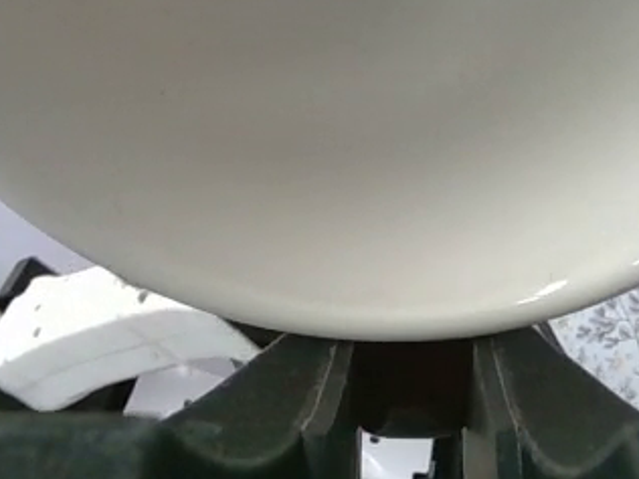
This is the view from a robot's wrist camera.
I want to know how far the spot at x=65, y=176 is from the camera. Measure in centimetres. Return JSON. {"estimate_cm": 10.3}
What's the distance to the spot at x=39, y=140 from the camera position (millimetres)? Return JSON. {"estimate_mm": 102}
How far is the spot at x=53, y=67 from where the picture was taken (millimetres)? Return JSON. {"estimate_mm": 105}
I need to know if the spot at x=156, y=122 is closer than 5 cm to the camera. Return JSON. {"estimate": false}
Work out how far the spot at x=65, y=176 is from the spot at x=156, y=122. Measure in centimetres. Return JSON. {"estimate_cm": 1.5}
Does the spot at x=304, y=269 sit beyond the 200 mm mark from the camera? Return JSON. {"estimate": false}
